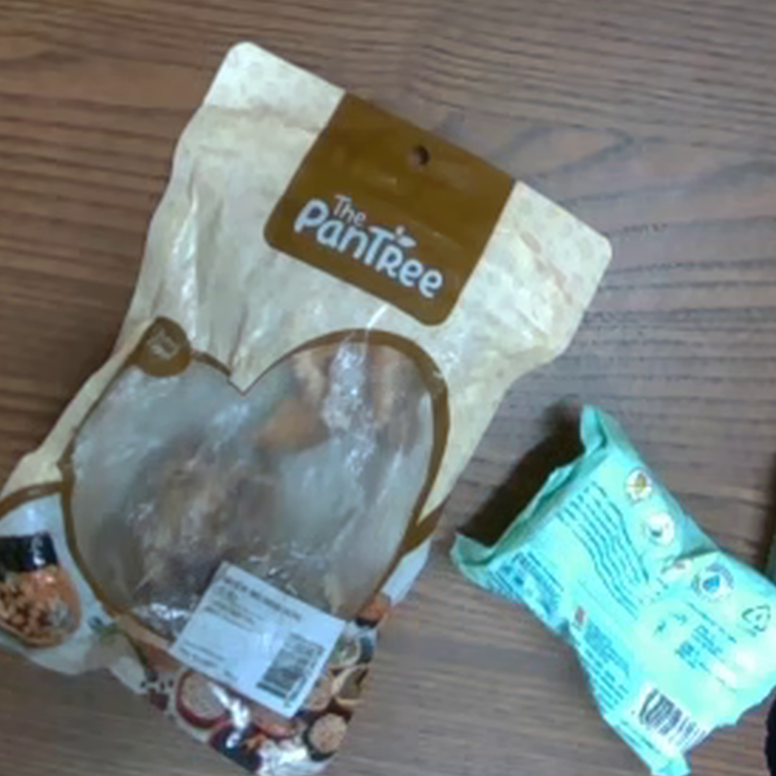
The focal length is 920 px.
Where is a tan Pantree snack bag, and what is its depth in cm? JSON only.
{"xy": [369, 278], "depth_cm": 30.5}
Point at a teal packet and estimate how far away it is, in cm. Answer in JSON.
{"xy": [678, 621], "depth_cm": 31.0}
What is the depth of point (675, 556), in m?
0.309
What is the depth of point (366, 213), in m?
0.310
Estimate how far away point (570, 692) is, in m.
0.339
